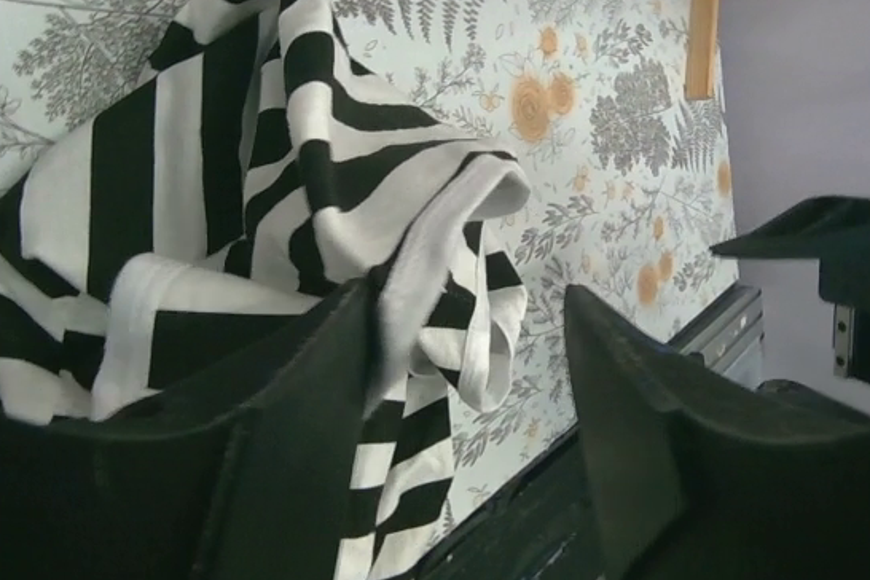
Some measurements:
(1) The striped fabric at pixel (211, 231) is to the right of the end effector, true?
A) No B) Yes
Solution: A)
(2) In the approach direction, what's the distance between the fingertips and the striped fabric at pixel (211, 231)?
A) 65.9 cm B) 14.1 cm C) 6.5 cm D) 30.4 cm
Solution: C)
